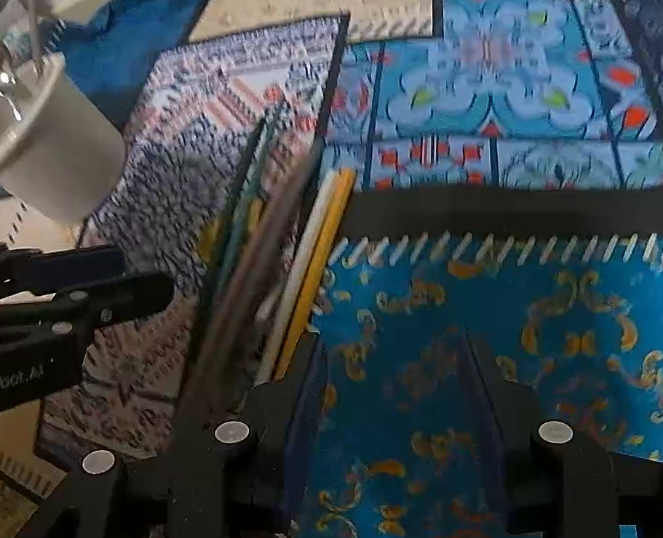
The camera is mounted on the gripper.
The point at <364, 94> lies at roughly 25.3 cm from the camera.
The 3D distance between the point at <42, 79> and the point at <257, 363> comes to 21.6 cm.
The picture puts the point at <42, 79> at a depth of 21.9 cm.
The range from the camera to the point at <416, 486> is 17.0 cm.
Judging by eye, the point at <134, 374> is 22.9 cm from the camera.
The point at <154, 110> sits 31.0 cm from the camera.
When the point at <257, 363> and the point at <17, 317> are compared by distance to the camera, the closer is the point at <17, 317>.
The actual distance between the point at <416, 486> and the point at <364, 94> is close to 21.2 cm.
